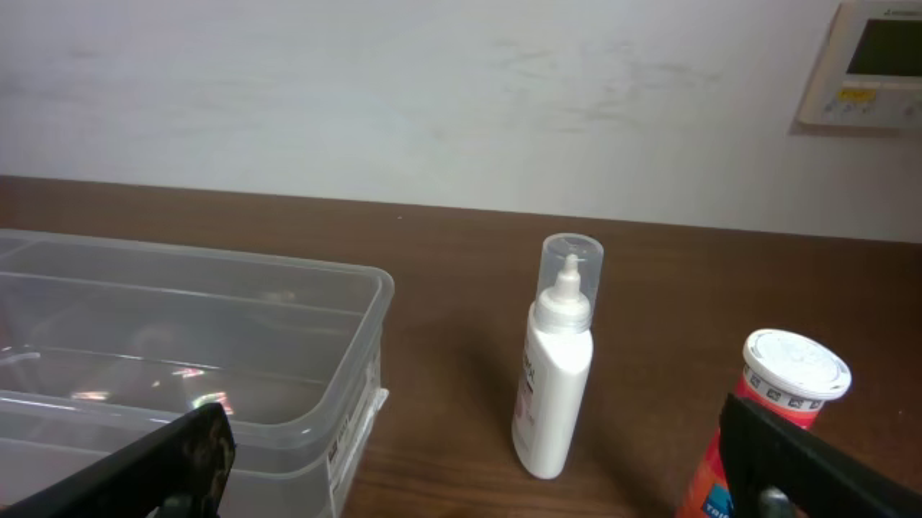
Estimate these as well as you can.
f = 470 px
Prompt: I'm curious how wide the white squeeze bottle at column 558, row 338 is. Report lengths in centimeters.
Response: 3.4

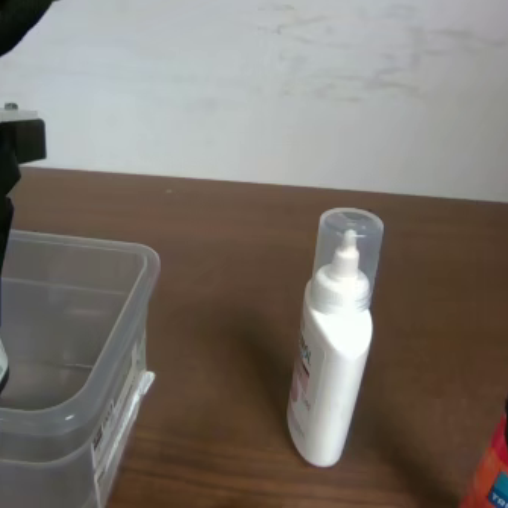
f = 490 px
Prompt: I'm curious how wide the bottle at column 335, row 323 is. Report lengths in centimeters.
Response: 3.4

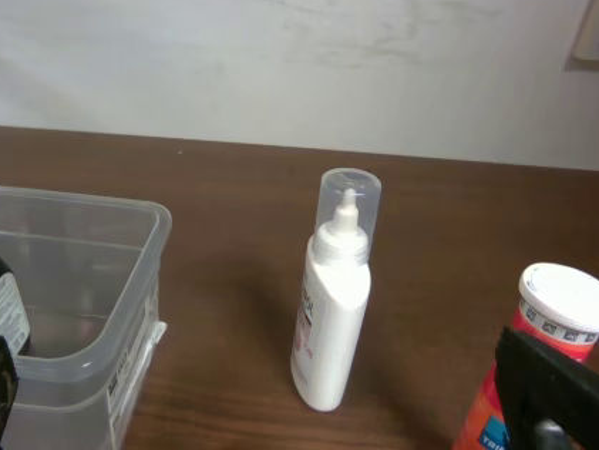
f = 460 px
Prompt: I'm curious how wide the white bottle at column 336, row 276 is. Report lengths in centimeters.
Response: 3.5

